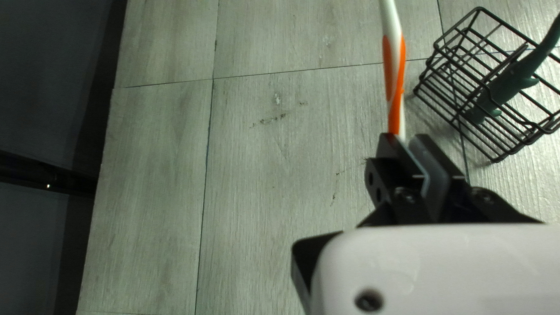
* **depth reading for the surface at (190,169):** 0.413 metres
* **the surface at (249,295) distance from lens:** 0.355 metres
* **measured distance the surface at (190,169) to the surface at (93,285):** 0.188 metres
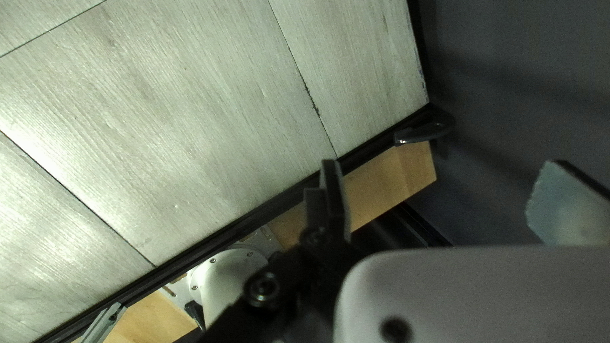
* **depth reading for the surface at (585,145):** 0.378 metres
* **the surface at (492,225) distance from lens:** 0.600 metres
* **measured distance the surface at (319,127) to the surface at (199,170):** 0.170 metres
